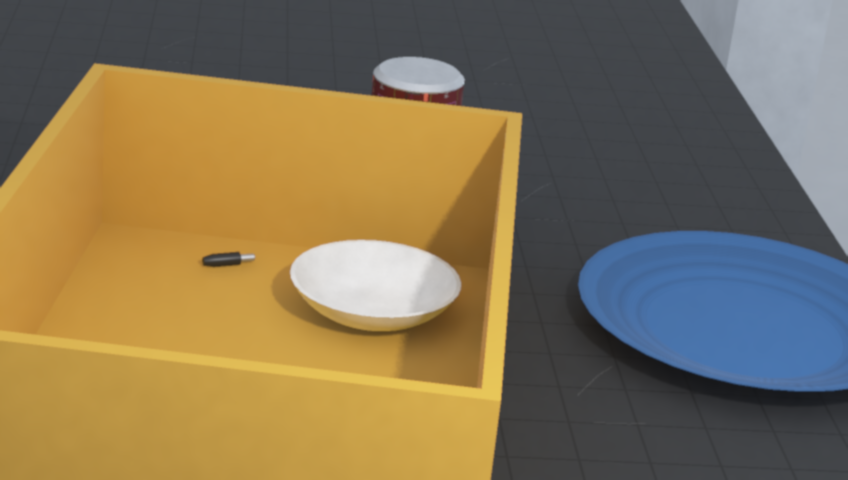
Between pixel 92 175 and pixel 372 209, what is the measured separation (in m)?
0.197

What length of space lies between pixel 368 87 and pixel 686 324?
481 mm

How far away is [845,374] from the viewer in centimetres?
115.4

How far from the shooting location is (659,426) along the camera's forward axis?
109.1cm

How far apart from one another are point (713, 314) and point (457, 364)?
207mm

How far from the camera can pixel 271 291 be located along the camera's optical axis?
120.0 cm

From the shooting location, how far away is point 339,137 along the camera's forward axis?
1.231m

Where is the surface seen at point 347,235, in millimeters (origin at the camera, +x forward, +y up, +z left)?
(1262, 3, 55)

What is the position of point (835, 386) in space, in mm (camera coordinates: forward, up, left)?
(1114, -92, -260)

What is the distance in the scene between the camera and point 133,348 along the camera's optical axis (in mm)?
874

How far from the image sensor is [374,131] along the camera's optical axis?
1227mm

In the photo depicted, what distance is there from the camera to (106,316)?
114.6 cm

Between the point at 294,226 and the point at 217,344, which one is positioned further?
the point at 294,226

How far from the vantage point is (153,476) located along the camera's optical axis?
89.5cm

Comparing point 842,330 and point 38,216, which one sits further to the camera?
point 842,330

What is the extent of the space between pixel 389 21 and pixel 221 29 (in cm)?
17.6

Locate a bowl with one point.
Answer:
[375, 284]

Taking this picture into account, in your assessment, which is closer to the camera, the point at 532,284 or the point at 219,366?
the point at 219,366
